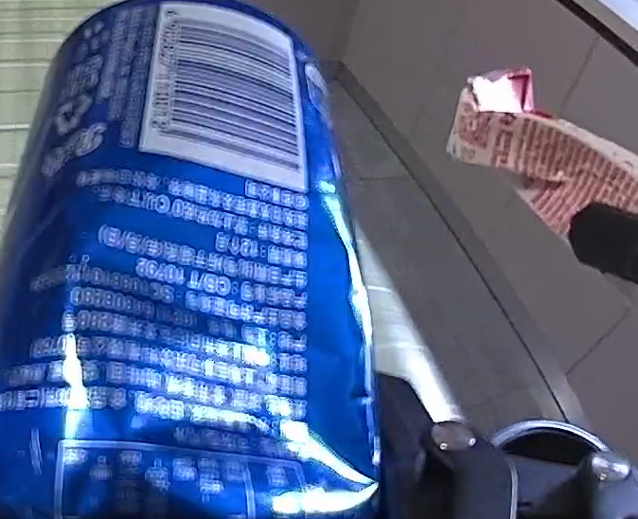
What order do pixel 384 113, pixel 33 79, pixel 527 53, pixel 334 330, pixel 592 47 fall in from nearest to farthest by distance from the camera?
pixel 334 330
pixel 33 79
pixel 592 47
pixel 527 53
pixel 384 113

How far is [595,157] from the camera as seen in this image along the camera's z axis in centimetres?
17.4

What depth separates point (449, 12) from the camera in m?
1.498

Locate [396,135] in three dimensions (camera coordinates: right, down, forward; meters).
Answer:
(0.258, -0.385, 1.841)

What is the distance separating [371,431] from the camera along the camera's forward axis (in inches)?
3.39

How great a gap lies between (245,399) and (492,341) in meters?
1.501

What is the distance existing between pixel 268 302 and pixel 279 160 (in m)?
0.024

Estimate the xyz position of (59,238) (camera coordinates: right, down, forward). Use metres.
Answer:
(-0.036, -0.003, 0.075)

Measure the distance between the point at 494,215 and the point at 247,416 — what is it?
5.034 feet

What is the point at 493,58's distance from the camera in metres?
1.400

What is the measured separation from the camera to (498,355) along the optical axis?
145.8cm

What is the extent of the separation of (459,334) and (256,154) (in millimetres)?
1446

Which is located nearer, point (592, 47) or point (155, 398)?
point (155, 398)

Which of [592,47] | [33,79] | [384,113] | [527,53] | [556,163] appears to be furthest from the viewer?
[384,113]

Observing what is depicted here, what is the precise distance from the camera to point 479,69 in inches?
57.29

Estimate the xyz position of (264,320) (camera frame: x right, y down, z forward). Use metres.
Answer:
(-0.007, 0.009, 0.081)

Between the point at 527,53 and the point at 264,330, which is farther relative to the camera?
the point at 527,53

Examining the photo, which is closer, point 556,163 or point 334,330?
point 334,330

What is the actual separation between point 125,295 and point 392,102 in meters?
1.844

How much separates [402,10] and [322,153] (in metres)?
1.750

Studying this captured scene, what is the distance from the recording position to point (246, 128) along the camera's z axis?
91mm

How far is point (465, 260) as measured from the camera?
1.654 meters

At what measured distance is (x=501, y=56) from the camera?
1375mm
